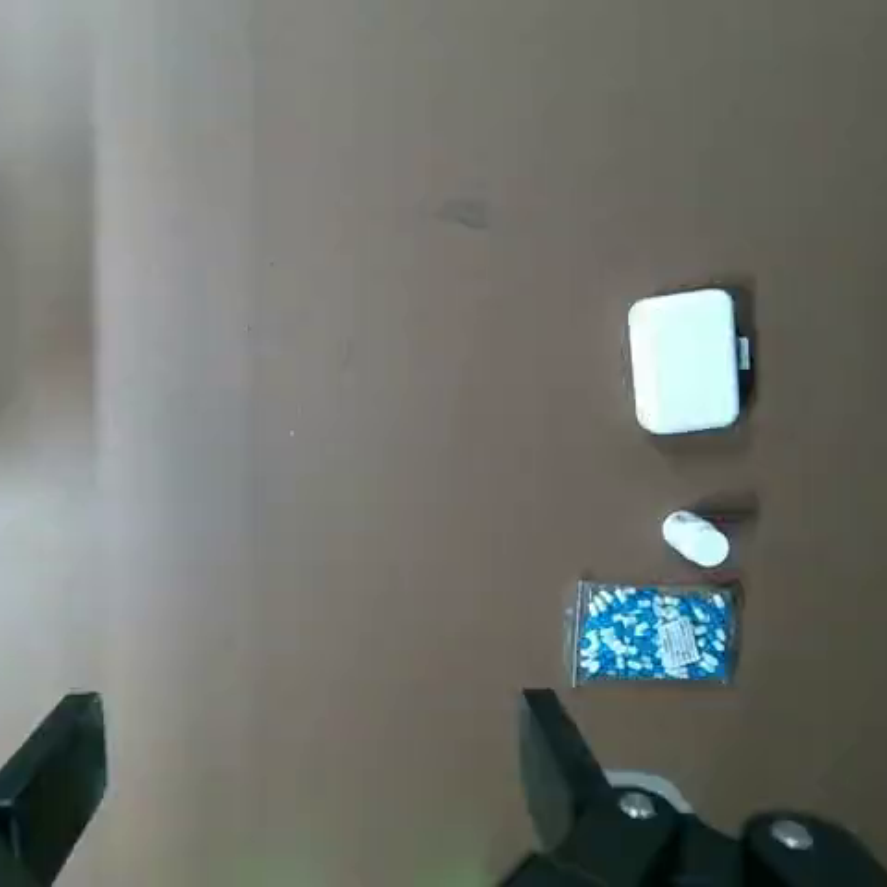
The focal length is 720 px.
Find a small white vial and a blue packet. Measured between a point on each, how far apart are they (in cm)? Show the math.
Small white vial: pixel (690, 534), depth ≈ 57.7 cm
Blue packet: pixel (632, 632), depth ≈ 61.8 cm
Difference in the image plane ≈ 9.5 cm
Depth difference = 61.8 - 57.7 = 4.1 cm
Distance = √(difference in the image plane² + depth difference²) = √(9.5² + 4.1²) = 10.3 cm
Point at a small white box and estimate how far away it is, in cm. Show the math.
Position in the image: (684, 350)
Edges: (677, 292), (694, 431)
Size in the image = √((694 - 677)² + (431 - 292)²) = 140 px
Real size ≈ 11.0 cm
Depth = focal length · real size / size in the image = 720 · 11.0 / 140 = 56.6 cm
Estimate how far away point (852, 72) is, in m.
0.55
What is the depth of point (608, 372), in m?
0.59
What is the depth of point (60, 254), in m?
0.59
